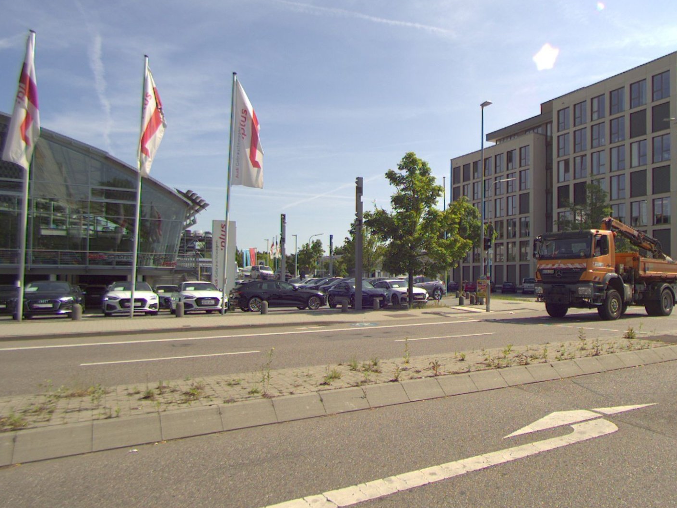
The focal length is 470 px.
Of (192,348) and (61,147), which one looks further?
(61,147)

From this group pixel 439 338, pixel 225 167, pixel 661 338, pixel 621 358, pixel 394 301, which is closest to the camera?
pixel 621 358

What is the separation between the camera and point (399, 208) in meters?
22.8

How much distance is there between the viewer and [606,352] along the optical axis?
6926 millimetres

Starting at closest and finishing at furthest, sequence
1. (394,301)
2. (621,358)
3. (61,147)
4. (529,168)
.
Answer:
(621,358)
(394,301)
(61,147)
(529,168)

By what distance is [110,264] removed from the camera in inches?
1269

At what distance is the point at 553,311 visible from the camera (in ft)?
58.9

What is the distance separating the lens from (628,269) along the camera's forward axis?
1694 centimetres

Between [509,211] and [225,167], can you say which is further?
[509,211]

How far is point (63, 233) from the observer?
63286 millimetres

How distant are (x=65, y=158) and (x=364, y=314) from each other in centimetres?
2944

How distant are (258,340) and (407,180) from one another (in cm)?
1240

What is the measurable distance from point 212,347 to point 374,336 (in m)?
3.56

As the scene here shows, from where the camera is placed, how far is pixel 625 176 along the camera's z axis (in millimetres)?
55507

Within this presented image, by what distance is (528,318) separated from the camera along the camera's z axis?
1508 cm

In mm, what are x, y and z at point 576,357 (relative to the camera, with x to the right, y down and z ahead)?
(3453, 1452, 6567)

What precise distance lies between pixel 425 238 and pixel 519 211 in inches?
2201

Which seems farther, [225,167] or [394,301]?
[394,301]

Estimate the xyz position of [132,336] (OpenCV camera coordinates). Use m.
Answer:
(-4.89, 1.91, 11.74)

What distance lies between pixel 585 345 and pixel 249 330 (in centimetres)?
843

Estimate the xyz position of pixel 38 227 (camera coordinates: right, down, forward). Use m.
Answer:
(-36.91, -3.04, 62.07)

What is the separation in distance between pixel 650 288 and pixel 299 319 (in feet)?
45.7

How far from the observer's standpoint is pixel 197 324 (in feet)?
46.1
